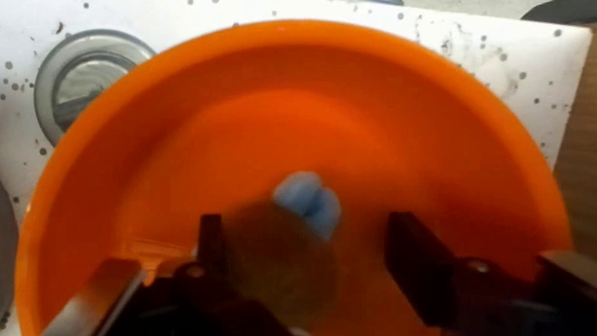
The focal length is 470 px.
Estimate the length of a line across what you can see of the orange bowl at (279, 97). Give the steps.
Actual size ≈ 14.3 cm
Edges: (37, 184), (553, 180)
Size in pixels = √((553 − 37)² + (184 − 180)²) = 516 px
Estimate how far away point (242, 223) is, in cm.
17.3
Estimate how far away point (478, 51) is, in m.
0.182
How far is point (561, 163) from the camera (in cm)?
18.9
